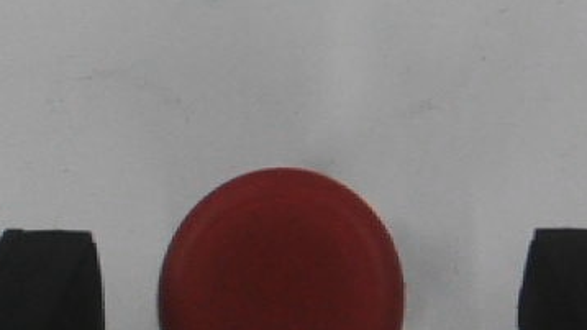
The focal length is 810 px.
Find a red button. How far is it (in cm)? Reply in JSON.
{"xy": [284, 297], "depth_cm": 14.9}
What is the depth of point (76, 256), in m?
0.106
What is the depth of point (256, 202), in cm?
14.6
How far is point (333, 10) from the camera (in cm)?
21.5
